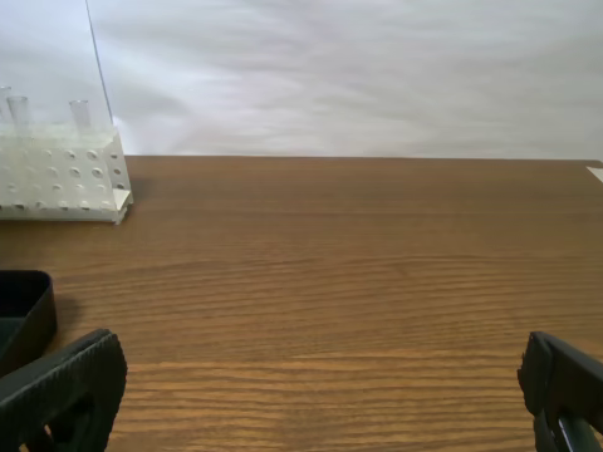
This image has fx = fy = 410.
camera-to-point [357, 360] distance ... 30.8 centimetres
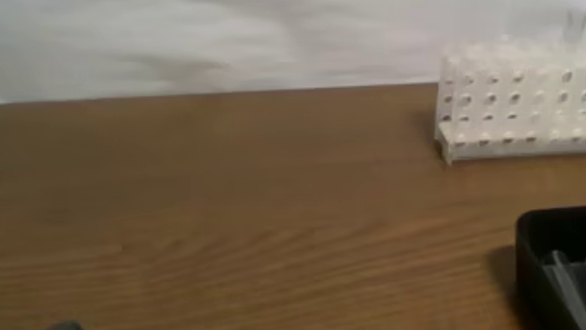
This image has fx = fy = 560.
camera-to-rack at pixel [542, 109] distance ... 45.9 centimetres
